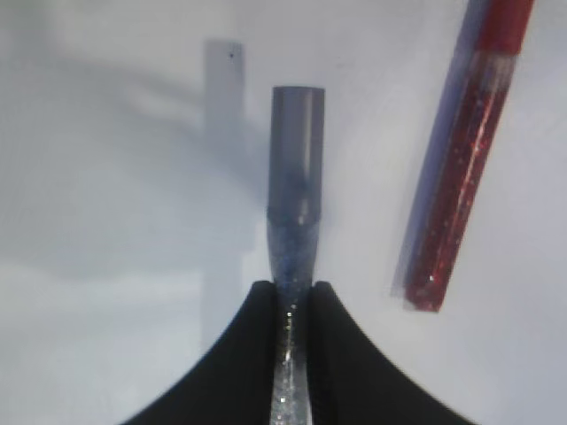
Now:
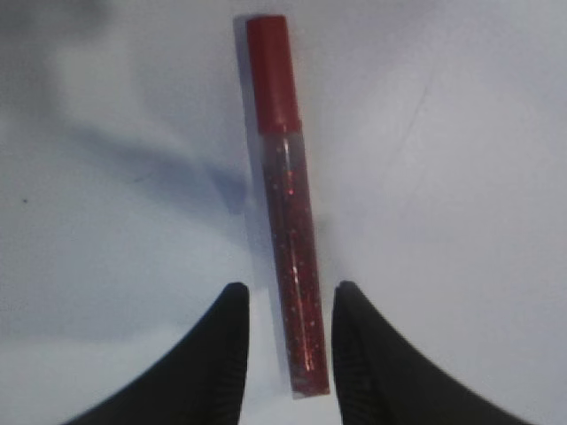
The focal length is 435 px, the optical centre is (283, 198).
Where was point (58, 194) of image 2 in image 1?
[265, 57]
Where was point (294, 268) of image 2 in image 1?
[461, 188]
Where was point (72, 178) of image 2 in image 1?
[283, 44]
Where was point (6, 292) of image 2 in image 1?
[181, 141]
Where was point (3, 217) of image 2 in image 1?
[207, 65]
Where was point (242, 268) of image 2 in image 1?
[400, 179]
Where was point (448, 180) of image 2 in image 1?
out of view
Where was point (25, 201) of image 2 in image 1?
[232, 55]
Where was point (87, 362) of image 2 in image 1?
[230, 232]
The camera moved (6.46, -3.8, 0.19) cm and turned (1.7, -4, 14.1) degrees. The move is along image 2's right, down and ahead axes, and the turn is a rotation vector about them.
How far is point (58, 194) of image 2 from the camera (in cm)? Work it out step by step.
In image 1: (265, 57)
Lens distortion: small
Corrected for the turn = (265, 57) rotated by (-1.7, 4, -14.1) degrees = (263, 76)
Shift in x = 263 − 58 = 205 px
Pixels from centre = 263 − 283 = -20 px
Depth = (focal length × move right − pixels from centre × move ahead) / shift = (435 × 6.46 − (-20) × 0.19) / 205 = (2810.1 − (-3.8)) / 205 = 2813.9 / 205 = 13.7 cm
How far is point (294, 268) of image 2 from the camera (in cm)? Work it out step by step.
In image 1: (461, 188)
Lens distortion: small
Corrected for the turn = (461, 188) rotated by (-1.7, 4, -14.1) degrees = (490, 153)
Shift in x = 490 − 294 = 196 px
Pixels from centre = 490 − 283 = 207 px
Depth = (focal length × move right − pixels from centre × move ahead) / shift = (435 × 6.46 − 207 × 0.19) / 196 = (2810.1 − 39.33) / 196 = 2770.77 / 196 = 14.1 cm
